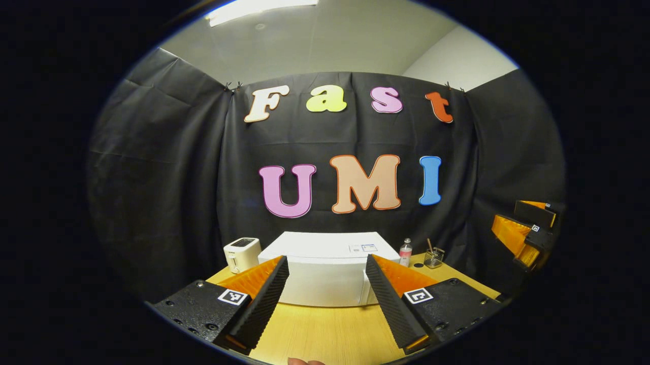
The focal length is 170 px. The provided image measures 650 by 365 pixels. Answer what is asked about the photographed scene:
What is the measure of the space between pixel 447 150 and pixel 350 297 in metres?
0.974

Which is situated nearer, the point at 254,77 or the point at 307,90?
the point at 307,90

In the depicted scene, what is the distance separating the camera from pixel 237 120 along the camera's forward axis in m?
0.811

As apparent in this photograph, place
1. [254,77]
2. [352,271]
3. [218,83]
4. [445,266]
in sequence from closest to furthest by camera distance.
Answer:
[352,271]
[445,266]
[218,83]
[254,77]

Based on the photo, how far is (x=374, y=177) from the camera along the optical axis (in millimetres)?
755

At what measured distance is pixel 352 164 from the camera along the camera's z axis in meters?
0.762

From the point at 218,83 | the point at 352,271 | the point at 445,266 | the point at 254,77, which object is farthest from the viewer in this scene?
the point at 254,77

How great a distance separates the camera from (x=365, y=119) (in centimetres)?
78.0

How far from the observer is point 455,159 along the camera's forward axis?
73.1cm

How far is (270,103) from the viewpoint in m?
0.804

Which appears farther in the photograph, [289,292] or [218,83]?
[218,83]

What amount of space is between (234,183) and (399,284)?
35.90 inches

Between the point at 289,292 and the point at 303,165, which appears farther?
the point at 303,165

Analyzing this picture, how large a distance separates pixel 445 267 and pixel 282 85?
1.451 meters

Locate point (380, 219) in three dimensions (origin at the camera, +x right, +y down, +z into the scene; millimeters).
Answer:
(275, 185, 751)

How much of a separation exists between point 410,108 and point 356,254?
93.8 cm

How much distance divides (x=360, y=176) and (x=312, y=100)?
553 millimetres

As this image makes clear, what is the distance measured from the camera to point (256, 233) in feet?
2.602

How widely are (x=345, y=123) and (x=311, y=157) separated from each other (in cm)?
27.3

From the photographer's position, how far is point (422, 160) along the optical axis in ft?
2.444

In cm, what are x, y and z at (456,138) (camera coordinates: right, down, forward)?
(84.0, -34.8, 73.5)

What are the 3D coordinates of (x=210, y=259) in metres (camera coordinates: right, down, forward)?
(-0.647, 0.473, 0.665)

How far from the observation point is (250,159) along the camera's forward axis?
802 mm
